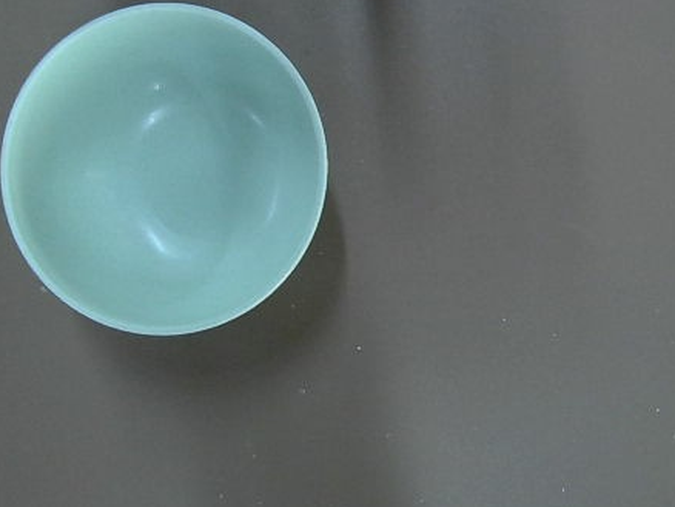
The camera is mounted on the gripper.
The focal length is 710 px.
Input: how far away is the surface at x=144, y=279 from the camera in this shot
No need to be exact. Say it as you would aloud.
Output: Three hundred thirty-three millimetres
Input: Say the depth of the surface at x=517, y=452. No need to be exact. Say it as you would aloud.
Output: Three hundred thirty-one millimetres
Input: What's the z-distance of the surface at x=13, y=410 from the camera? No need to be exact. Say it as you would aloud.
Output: Three hundred fifty-nine millimetres
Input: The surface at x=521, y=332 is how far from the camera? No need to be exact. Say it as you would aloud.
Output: Three hundred thirty-one millimetres
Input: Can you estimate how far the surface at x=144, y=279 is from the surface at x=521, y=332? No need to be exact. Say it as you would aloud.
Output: One hundred seventy-seven millimetres
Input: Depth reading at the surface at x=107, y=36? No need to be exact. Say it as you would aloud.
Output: Three hundred three millimetres
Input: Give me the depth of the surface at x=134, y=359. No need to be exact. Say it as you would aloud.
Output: Three hundred fifty-three millimetres
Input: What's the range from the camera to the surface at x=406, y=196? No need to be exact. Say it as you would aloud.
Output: Three hundred thirty-eight millimetres
